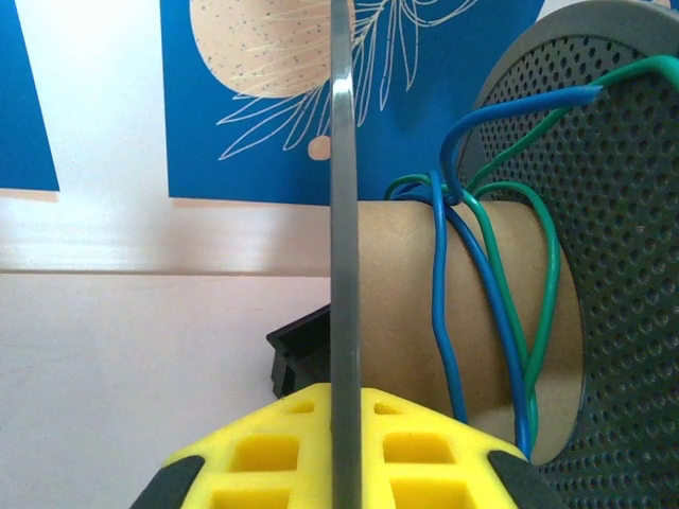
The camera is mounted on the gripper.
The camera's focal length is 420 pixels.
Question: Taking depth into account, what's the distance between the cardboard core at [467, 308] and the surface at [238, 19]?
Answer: 43.2cm

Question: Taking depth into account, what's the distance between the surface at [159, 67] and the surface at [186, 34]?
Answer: 4.6cm

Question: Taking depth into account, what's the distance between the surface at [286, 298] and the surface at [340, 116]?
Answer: 56.8cm

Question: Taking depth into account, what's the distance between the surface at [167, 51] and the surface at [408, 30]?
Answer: 26.5cm

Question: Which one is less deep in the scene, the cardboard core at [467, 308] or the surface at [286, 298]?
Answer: The cardboard core at [467, 308]

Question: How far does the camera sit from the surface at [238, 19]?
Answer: 42.8cm

